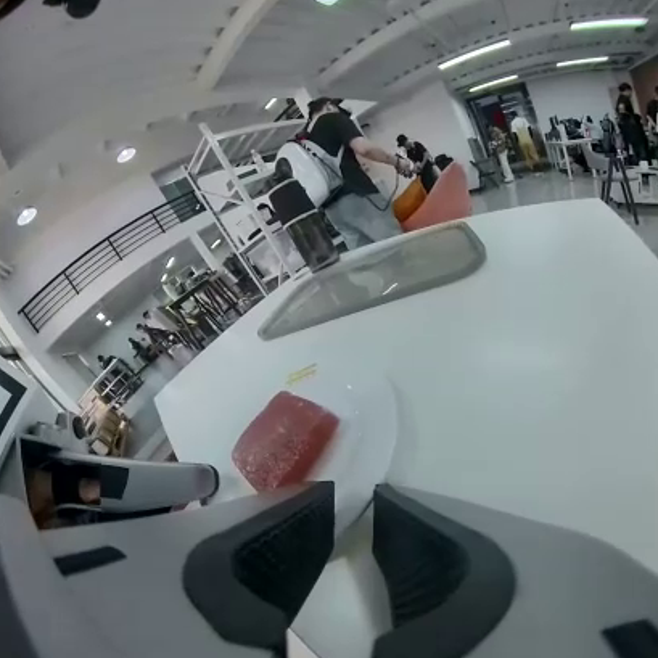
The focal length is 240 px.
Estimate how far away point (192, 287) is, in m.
2.74
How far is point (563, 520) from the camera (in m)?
0.07
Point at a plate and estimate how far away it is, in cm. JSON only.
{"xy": [367, 415], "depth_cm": 15.7}
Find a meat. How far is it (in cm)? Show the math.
Location: (287, 438)
Edge pixels: (253, 486), (311, 403)
Apparent size = √((311 − 253)² + (486 − 403)²) = 101 px
Actual size ≈ 6.4 cm
Depth = focal length × actual size / apparent size = 240 × 6.4 / 101 = 15.2 cm
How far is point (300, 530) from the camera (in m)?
0.06
